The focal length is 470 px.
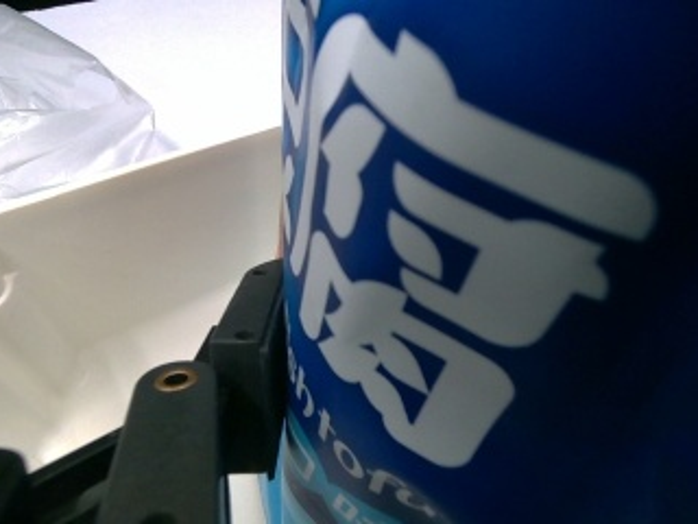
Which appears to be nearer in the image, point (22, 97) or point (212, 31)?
point (22, 97)

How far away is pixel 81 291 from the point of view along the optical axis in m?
0.185

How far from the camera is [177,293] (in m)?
0.216

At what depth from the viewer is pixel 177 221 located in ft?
0.635

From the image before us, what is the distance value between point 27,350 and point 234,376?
5.24 inches

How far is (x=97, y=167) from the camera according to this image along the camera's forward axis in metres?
0.223

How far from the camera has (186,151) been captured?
18.1 cm

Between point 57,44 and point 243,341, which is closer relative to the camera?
point 243,341

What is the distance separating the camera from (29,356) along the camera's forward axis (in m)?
0.173

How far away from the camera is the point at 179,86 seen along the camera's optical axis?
1.195ft

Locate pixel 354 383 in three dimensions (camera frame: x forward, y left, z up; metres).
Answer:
(0.065, -0.001, -0.017)

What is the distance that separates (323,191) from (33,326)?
0.165 m

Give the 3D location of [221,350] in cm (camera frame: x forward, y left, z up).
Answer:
(8.2, 2.2, -1.5)

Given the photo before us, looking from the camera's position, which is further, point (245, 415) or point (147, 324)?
point (147, 324)

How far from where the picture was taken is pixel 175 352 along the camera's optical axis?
209 millimetres

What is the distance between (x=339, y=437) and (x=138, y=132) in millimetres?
229

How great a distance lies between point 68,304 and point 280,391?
0.452 ft

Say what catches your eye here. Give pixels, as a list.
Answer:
- pouch (550, 263)
